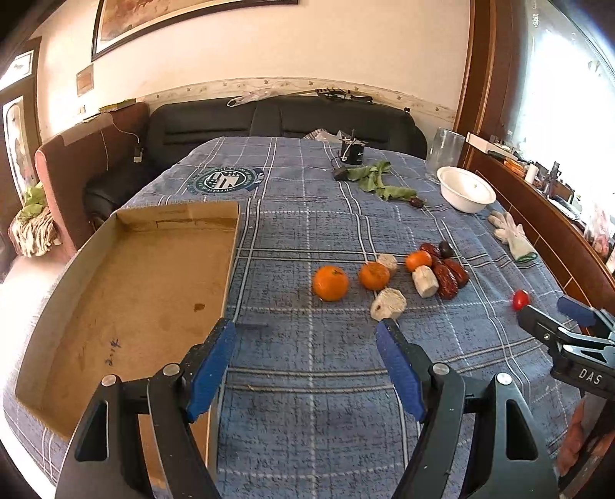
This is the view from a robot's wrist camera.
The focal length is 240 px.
<question>teleop here, will the orange near (329, 283) fit between the pads at 20 millimetres open?</question>
<answer>no</answer>
<question>Of the two, the orange near (329, 283) and the white glove, which is closest to the camera?</question>
<answer>Closer: the orange</answer>
<question>Now determine: the cardboard box near (142, 293) or the white bowl, which is farther from the camera?</question>
<answer>Probably the white bowl.</answer>
<question>In three-dimensional space, how far apart are the white glove near (504, 220) and the cardboard box near (142, 293)?</question>
<answer>About 672 millimetres apart.</answer>
